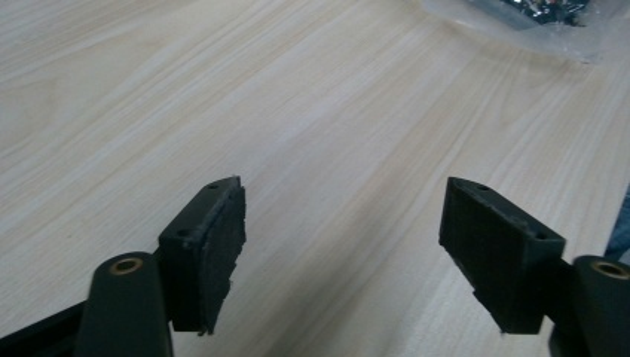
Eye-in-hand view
### What distance separates the packet at 535,23 from the spot at pixel 401,42? Write numbers in words.
Ten centimetres.

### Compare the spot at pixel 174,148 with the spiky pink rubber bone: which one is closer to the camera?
Not in view.

